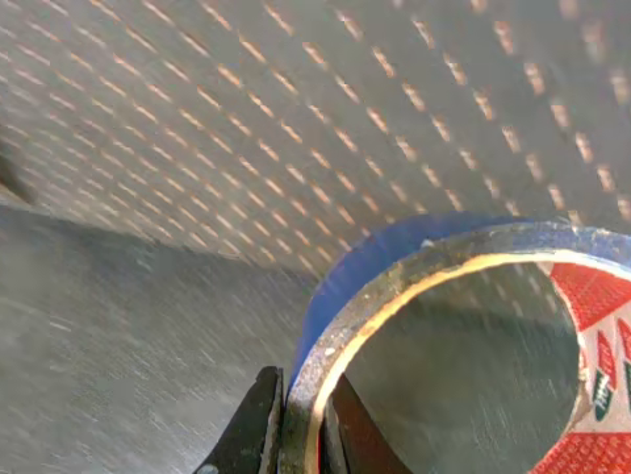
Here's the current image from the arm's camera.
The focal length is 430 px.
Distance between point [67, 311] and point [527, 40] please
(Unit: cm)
~30.9 centimetres
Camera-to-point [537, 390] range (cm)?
~24.2 centimetres
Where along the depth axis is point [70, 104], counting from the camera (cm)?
~22.8 centimetres
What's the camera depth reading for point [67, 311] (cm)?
~29.4 centimetres
